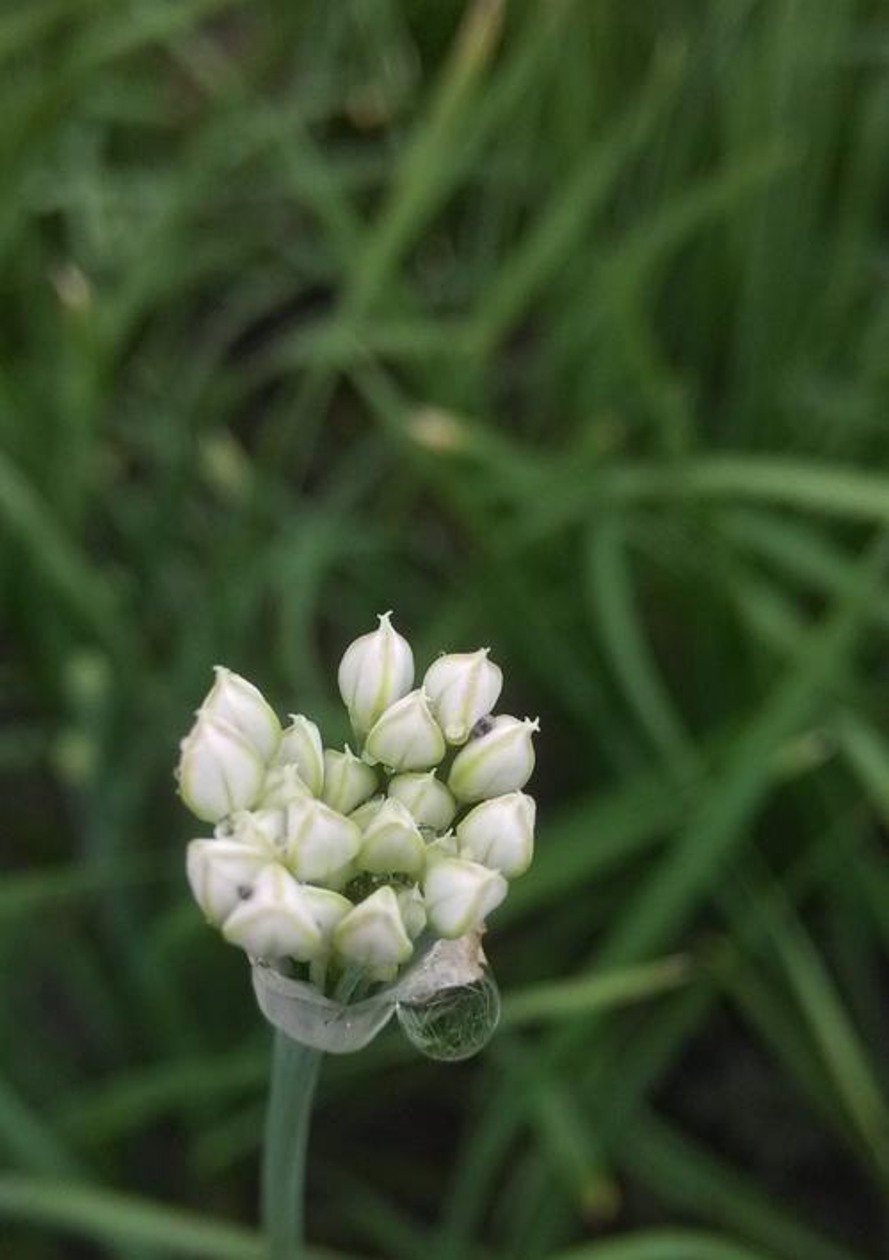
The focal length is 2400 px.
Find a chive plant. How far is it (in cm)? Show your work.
Location: (358, 869)
Endpoints: (288, 1259), (390, 614)
Size in pixels = √((390 − 288)² + (1259 − 614)²) = 653 px
Physical size ≈ 3.0 cm
Distance from the camera = focal length × physical size / size in pixels = 2400 × 3.0 / 653 = 11.0 cm
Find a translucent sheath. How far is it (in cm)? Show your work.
Location: (416, 997)
Endpoints: (262, 1012), (498, 999)
Size in pixels = √((498 − 262)² + (1012 − 999)²) = 236 px
Physical size ≈ 1.1 cm
Distance from the camera = focal length × physical size / size in pixels = 2400 × 1.1 / 236 = 11.2 cm
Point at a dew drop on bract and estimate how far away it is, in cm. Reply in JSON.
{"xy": [454, 1020], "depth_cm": 12.2}
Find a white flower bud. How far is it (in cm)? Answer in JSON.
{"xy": [376, 674], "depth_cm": 11.4}
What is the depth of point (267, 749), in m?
0.111
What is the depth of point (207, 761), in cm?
10.8
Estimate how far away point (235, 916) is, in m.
0.102
